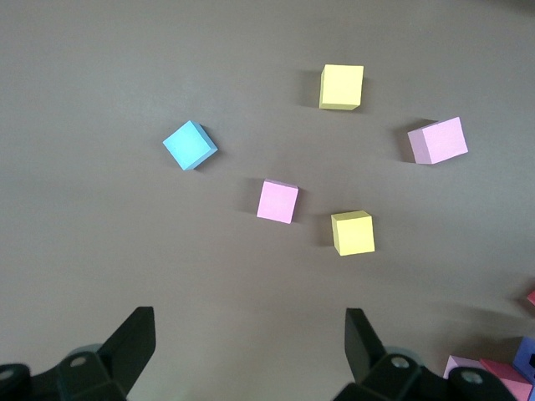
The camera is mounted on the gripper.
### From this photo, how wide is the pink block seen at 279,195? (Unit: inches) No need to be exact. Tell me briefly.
The pink block seen at 279,195 measures 2 in across.

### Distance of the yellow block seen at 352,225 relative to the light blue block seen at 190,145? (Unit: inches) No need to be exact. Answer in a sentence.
The actual distance between the light blue block seen at 190,145 and the yellow block seen at 352,225 is close to 12 in.

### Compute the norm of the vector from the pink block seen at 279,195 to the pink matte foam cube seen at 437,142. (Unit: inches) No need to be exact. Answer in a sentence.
A straight line from the pink block seen at 279,195 to the pink matte foam cube seen at 437,142 would be 11 in long.

